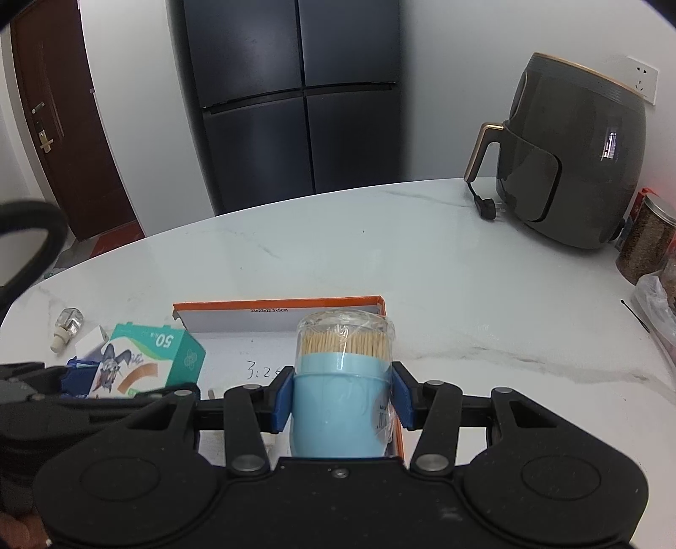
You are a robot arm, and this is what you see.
<question>Which of the spot at [412, 216] and the spot at [427, 80] is at the front, depth-wise? Answer in a sentence.</question>
<answer>The nearer one is the spot at [412, 216].</answer>
<question>In this image, which is closer: the spot at [328, 152] or the spot at [71, 321]? Answer in a sentence.</question>
<answer>The spot at [71, 321] is closest.</answer>
<question>Is the spot at [566, 142] nearer to the camera than the spot at [524, 202], or the other way round? Answer in a sentence.</question>
<answer>Pretty sure it's the spot at [566, 142].</answer>
<question>Please determine how far apart the spot at [524, 202] and the spot at [412, 216] are. (in cm) Answer in a sentence.</question>
<answer>I get 19.1 cm.</answer>
